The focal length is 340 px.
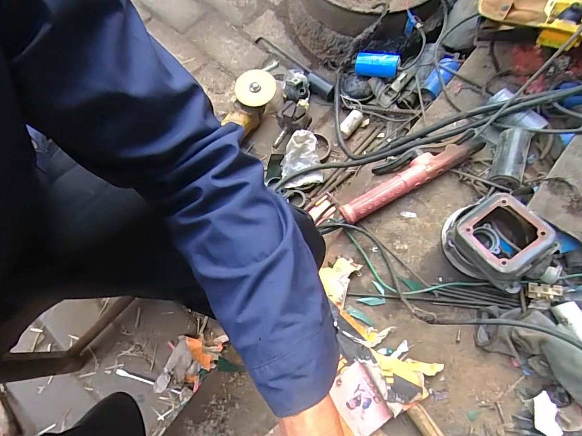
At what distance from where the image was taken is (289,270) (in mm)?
258

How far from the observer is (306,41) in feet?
3.083

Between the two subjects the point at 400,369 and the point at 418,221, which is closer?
the point at 400,369

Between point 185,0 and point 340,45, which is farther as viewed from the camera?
point 185,0

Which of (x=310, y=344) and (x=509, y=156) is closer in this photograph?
(x=310, y=344)

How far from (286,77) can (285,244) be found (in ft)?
2.431

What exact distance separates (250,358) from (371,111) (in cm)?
75.3

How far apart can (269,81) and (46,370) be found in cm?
77.8

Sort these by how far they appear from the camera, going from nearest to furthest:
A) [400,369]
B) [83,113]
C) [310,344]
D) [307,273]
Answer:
[83,113] < [310,344] < [307,273] < [400,369]

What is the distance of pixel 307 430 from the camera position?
0.225 meters

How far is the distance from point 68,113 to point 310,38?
2.821 feet

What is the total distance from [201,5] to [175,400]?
1.069 m

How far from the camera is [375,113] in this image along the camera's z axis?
0.857 m

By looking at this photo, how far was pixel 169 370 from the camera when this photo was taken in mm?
714

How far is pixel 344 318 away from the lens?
57.1 cm

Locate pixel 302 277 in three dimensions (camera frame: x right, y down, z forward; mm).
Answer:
(9, 47, 268)

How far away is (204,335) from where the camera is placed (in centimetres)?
73.8

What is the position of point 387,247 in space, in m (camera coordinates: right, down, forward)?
(0.177, 0.054, 0.619)

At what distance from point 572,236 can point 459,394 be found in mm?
301

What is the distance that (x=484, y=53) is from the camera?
0.732 metres

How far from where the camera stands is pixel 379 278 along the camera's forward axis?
0.600m

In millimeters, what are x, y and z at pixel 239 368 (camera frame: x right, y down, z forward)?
(-87, 255, 573)

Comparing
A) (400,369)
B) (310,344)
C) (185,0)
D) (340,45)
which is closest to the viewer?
(310,344)
